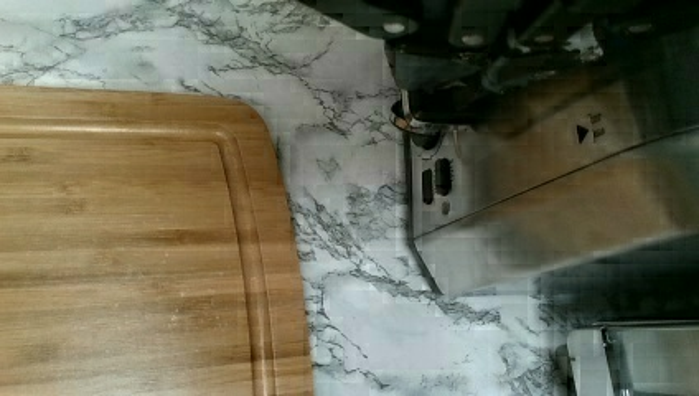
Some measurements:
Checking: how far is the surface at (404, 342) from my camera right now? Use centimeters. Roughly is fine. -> 26
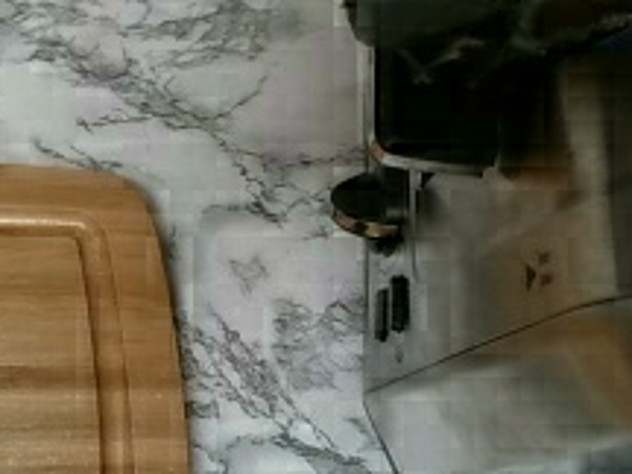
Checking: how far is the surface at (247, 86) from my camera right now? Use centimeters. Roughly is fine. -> 33
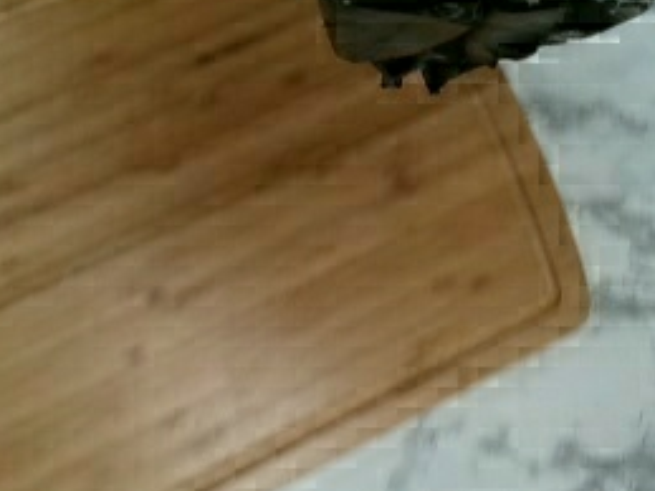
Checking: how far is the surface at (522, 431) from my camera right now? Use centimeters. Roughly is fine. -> 42
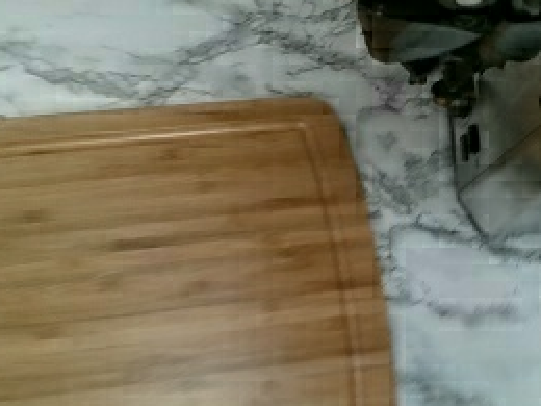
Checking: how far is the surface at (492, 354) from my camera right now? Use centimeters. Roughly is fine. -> 38
